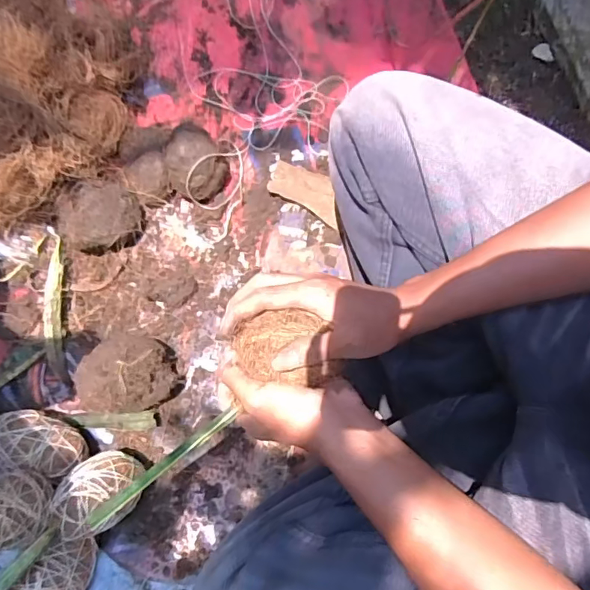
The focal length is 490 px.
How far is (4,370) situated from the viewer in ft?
1.881

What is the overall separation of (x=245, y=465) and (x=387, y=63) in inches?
21.69

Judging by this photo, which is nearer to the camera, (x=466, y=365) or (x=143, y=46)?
(x=466, y=365)

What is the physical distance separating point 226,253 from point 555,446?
421mm

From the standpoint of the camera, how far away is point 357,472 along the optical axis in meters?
0.313

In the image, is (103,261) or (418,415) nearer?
(418,415)

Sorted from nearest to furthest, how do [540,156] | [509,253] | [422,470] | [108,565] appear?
[422,470] → [509,253] → [540,156] → [108,565]

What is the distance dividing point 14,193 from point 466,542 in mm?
528

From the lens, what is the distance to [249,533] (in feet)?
1.095

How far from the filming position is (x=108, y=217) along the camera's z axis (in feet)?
1.945

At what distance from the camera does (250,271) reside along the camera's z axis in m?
0.610

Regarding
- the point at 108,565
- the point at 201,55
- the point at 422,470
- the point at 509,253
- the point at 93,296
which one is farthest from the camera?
the point at 201,55

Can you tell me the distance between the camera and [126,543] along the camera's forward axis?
520 mm

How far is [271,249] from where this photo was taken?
0.614m

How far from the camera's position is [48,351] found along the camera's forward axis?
1.900 ft

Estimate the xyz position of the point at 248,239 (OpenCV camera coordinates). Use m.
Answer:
(-0.058, -0.068, 0.620)

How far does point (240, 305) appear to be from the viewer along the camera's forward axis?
13.99 inches

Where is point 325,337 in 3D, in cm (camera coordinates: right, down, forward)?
(2.2, 3.0, 34.3)

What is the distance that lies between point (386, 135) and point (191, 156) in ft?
0.837

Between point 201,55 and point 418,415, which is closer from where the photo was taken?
point 418,415

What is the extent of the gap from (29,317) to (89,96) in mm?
276

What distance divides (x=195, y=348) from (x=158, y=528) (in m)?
0.200

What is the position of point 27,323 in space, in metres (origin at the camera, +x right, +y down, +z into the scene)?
(-0.313, 0.034, 0.589)
